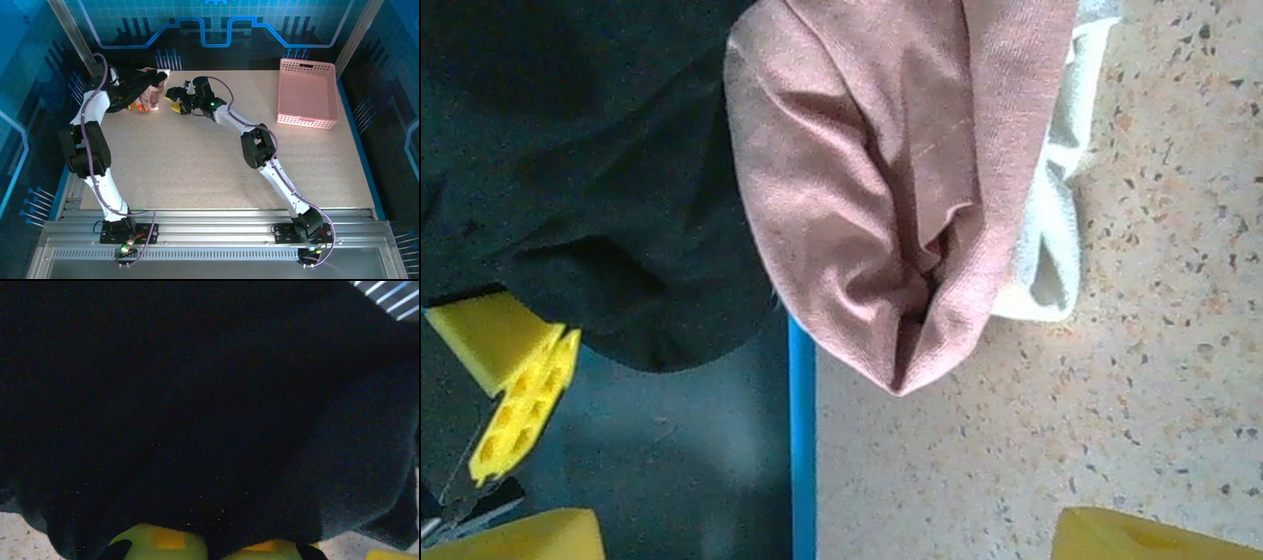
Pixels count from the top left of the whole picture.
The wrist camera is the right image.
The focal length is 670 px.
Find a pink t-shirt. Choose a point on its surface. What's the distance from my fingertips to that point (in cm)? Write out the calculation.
Where the fingertips would meet: at (825, 540), depth ~ 9.3 cm
Pink t-shirt: at (899, 135), depth ~ 16.7 cm
Forward = object depth - fingertip depth = 16.7 - 9.3 = 7.4 cm
Right of the fingertips ~ 2.0 cm
Down from the fingertips ~ -7.4 cm
Straight-line distance = sqrt(forward**2 + right**2 + down**2) = sqrt(7.4**2 + 2.0**2 + (-7.4)**2) = 10.7 cm
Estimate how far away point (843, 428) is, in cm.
37.3
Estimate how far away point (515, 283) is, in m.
0.193
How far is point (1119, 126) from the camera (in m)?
0.149
